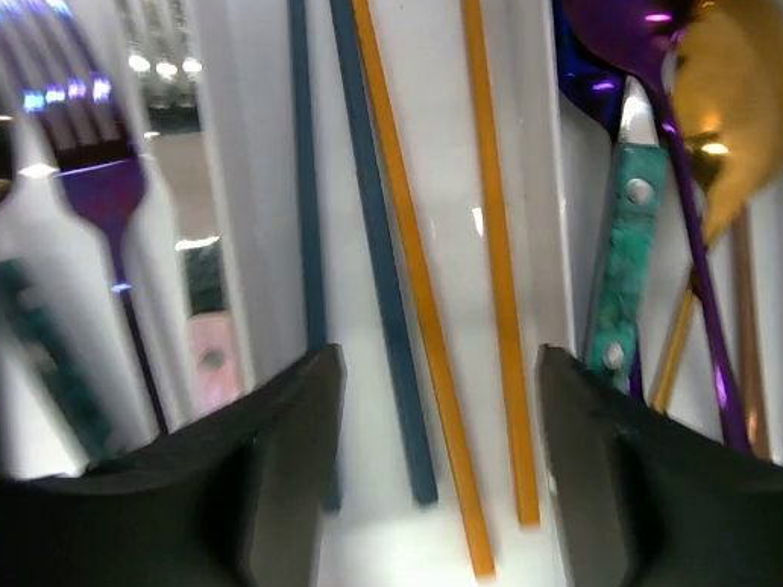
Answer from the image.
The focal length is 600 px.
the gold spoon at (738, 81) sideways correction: 3.2 inches to the right
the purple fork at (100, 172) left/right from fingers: 3.6 inches to the left
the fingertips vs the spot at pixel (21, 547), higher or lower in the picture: higher
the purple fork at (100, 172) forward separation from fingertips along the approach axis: 1.7 inches
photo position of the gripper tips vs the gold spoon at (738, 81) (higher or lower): lower
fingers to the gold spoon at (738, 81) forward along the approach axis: 2.5 inches
